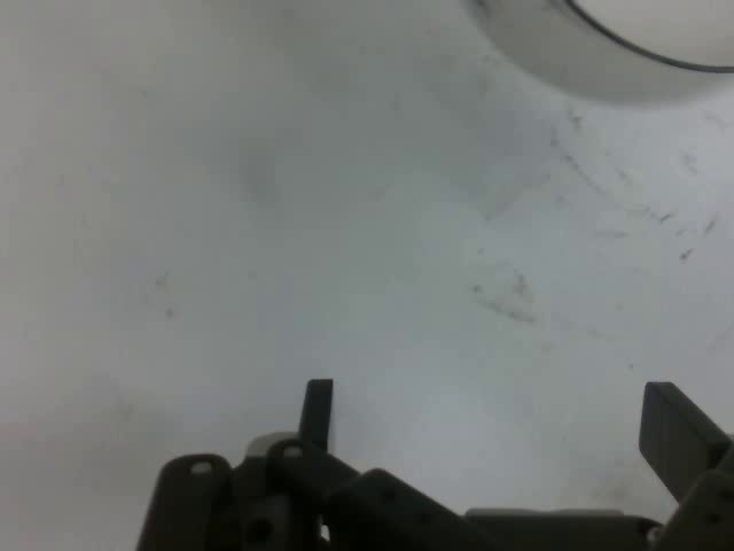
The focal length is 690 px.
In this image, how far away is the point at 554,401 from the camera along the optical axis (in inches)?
12.23

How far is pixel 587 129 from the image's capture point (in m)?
0.308

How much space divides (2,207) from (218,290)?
0.095 meters

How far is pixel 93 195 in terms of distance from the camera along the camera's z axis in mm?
296

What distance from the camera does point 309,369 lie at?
0.303 metres

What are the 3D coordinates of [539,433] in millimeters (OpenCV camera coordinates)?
(77, 71, 311)

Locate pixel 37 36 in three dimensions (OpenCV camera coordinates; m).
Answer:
(-0.138, -0.100, 0.293)

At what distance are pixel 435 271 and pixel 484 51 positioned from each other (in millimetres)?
98

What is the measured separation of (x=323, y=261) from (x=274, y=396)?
0.206 feet

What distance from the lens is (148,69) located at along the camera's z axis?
0.296 metres

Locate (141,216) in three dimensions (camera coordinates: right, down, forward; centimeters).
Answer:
(-9.6, -2.5, 29.7)

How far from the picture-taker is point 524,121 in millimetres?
306

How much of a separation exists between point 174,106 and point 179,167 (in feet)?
0.085

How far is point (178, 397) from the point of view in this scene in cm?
30.0

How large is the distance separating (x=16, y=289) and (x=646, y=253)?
0.273m

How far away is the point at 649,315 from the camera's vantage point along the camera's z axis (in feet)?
1.025

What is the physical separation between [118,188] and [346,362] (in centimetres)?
12.3

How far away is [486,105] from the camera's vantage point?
30.5 cm
